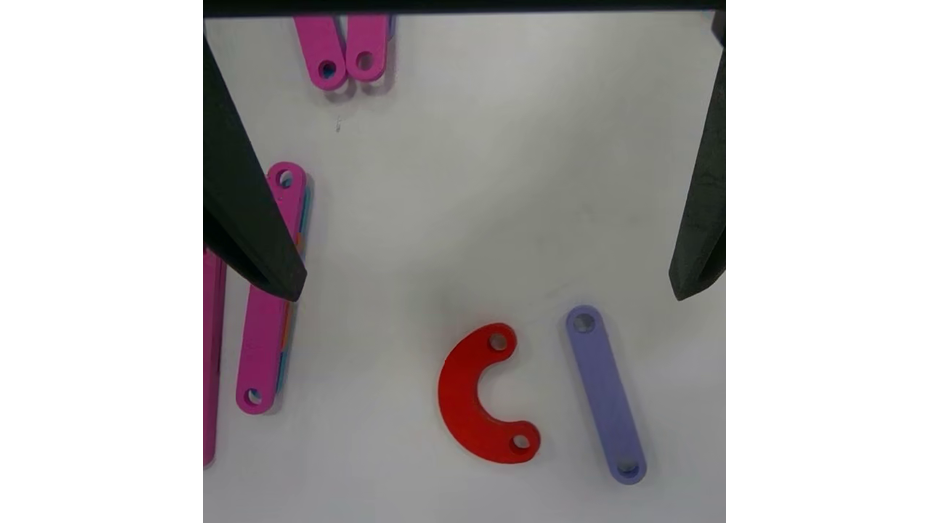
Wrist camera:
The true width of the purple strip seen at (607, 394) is 2 cm.
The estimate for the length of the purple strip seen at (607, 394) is 9 cm.
